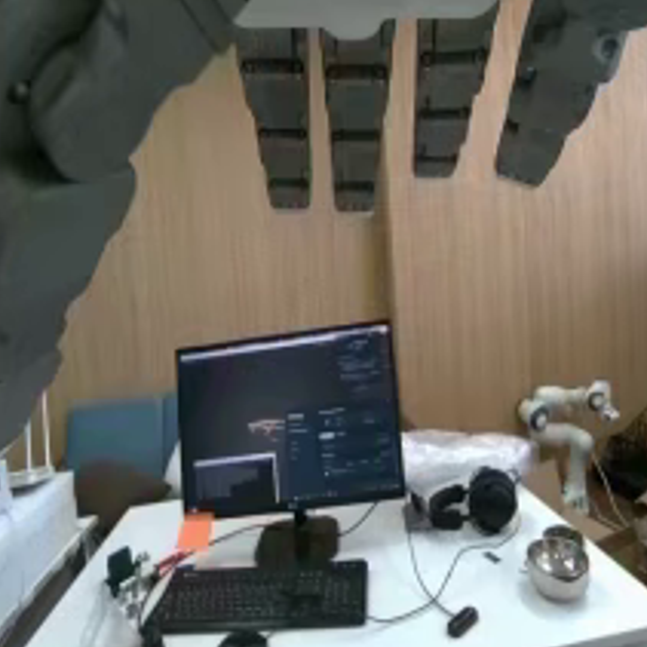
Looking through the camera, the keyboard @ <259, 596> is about 86 centimeters away.
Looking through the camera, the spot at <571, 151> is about 276 centimeters away.
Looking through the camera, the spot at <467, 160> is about 267 centimeters away.
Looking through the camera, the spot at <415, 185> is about 263 centimeters away.
